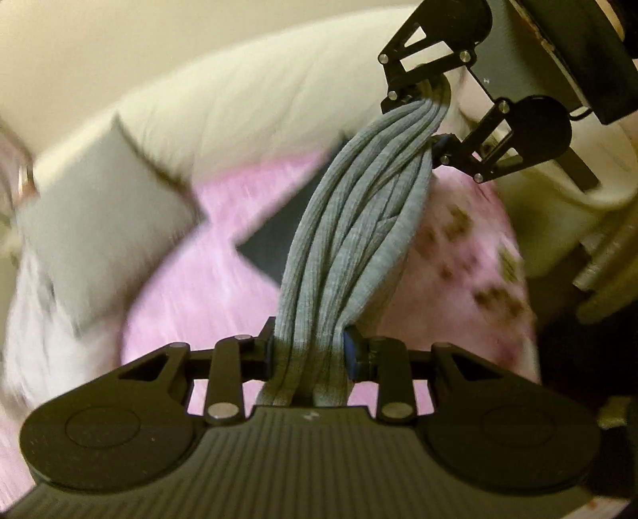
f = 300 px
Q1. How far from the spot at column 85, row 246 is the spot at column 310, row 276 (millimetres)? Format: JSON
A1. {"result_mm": 566}

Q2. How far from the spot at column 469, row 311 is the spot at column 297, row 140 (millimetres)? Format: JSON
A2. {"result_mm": 457}

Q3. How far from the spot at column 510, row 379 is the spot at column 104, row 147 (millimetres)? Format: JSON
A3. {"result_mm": 781}

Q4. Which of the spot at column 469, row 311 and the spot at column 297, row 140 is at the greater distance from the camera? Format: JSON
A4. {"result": "spot at column 297, row 140"}

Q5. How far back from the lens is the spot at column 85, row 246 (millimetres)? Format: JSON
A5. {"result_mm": 464}

